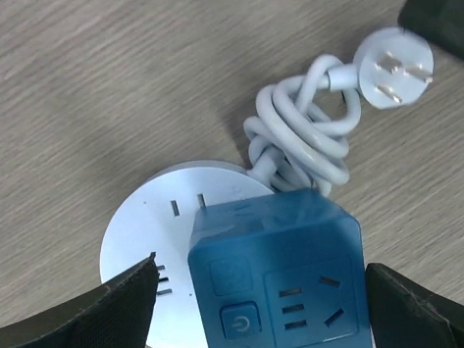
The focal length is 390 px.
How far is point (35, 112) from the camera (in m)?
0.19
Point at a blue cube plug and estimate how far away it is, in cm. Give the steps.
Position in the image: (277, 259)
Edges: (198, 305), (363, 269)
Span in pixels = √((363 − 198)² + (305 − 269)²) = 169 px
Physical span ≈ 5.7 cm
Distance = focal length × physical span ÷ span in pixels = 390 × 5.7 ÷ 169 = 13.2 cm
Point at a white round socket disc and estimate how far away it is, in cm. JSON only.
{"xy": [152, 221], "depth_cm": 18.0}
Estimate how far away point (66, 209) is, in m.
0.20
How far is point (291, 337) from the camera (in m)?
0.14
